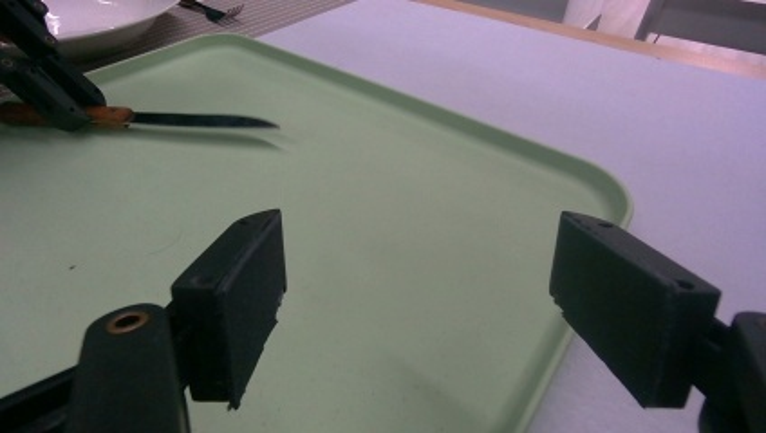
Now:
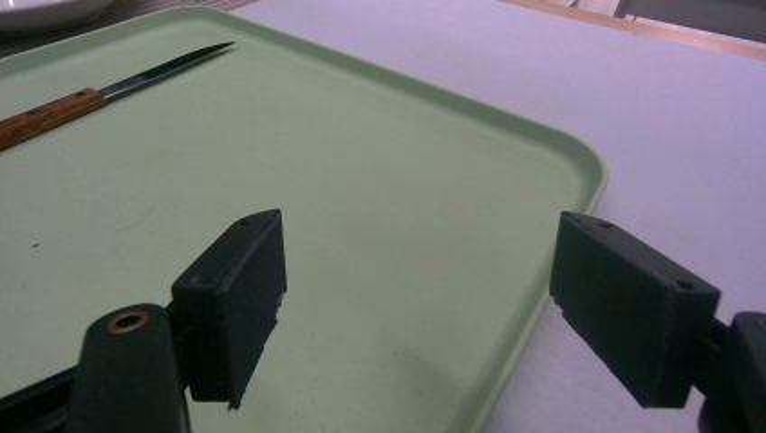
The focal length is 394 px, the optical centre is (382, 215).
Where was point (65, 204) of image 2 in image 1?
[100, 228]
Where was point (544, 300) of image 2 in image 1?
[568, 336]
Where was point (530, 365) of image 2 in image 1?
[554, 403]
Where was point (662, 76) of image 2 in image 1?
[687, 102]
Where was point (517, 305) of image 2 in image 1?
[540, 340]
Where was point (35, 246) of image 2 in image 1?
[71, 268]
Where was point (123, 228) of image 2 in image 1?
[153, 252]
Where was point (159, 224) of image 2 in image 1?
[187, 249]
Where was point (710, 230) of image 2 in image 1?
[742, 264]
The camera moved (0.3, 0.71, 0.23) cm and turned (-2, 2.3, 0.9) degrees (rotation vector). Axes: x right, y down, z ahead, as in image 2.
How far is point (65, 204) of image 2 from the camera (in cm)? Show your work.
In image 1: (100, 228)
Lens distortion: small
Corrected for the turn = (100, 228) rotated by (2, -2.3, -0.9) degrees = (76, 219)
Parallax in y = 219 - 204 = 15 px
Pixels from centre = 219 - 215 = 4 px
Depth = (focal length × move down - pixels from centre × move ahead) / parallax = (394 × 0.71 - 4 × 0.23) / 15 = (279.74 - 0.92) / 15 = 278.82 / 15 = 18.6 cm
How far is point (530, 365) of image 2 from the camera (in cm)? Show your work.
In image 1: (554, 403)
Lens distortion: small
Corrected for the turn = (554, 403) rotated by (2, -2.3, -0.9) degrees = (536, 381)
Parallax in y = 381 - 365 = 16 px
Pixels from centre = 381 - 215 = 166 px
Depth = (focal length × move down - pixels from centre × move ahead) / parallax = (394 × 0.71 - 166 × 0.23) / 16 = (279.74 - 38.18) / 16 = 241.56 / 16 = 15.1 cm
